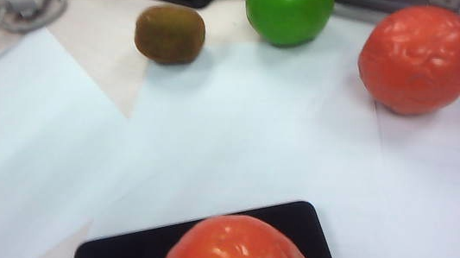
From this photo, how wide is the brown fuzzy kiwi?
6.8 cm

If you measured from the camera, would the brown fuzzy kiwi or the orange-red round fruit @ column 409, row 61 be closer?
the orange-red round fruit

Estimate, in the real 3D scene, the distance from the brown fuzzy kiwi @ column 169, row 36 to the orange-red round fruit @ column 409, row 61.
20.0 cm

